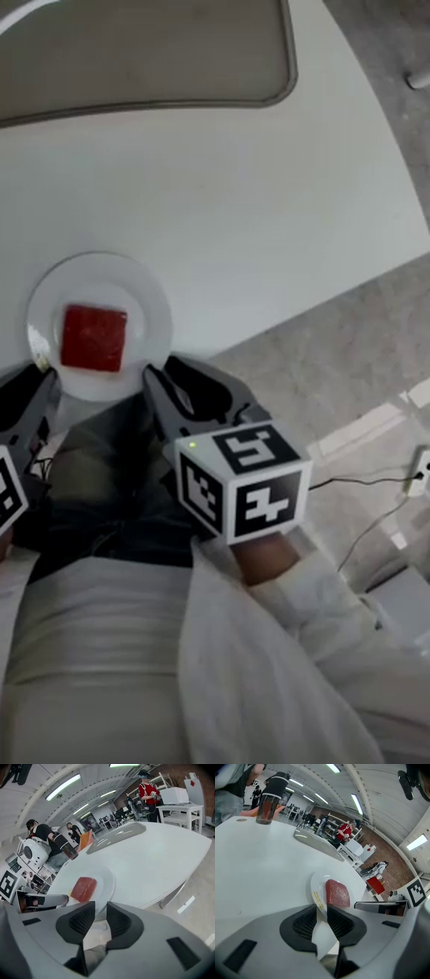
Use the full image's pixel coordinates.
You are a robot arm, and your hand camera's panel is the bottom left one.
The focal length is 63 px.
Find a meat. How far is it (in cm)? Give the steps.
Position in the image: (83, 888)
Opposite edges: (78, 901), (90, 877)
Apparent span = √((90 − 78)² + (901 − 877)²) = 27 px
Real span ≈ 6.2 cm
Depth = focal length × real span / apparent span = 63 × 6.2 / 27 = 14.5 cm
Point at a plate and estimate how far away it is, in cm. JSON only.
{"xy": [105, 881], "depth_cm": 15.3}
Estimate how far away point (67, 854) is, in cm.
47.8
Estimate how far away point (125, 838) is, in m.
0.269
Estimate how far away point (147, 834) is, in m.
0.201
